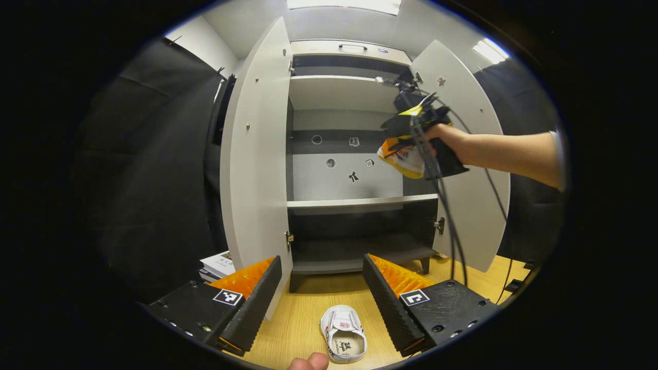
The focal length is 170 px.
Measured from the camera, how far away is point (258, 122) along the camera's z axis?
0.21 metres

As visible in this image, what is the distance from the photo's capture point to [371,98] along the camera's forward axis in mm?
539

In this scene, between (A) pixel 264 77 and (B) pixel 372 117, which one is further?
(B) pixel 372 117

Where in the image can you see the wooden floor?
(303, 319)

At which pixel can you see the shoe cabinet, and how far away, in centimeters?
(339, 169), 67.4 centimeters

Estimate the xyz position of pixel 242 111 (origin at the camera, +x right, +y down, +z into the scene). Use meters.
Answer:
(-0.100, -0.101, 0.155)

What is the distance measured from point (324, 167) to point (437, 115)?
50.6 centimetres

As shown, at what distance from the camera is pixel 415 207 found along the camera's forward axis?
550 millimetres

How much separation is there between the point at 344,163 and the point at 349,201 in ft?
1.05

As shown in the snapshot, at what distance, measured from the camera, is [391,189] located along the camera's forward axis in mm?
686

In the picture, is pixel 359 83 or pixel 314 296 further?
pixel 359 83

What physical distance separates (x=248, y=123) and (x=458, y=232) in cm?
51.1

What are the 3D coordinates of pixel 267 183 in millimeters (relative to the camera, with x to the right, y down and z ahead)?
(-100, -8, 259)

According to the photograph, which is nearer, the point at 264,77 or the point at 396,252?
the point at 264,77

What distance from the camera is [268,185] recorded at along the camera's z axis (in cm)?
26.2

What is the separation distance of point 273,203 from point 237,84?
23.2 centimetres

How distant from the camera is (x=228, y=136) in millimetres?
139

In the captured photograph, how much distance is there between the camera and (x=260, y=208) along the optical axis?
0.22m

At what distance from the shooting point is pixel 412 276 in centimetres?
9.1
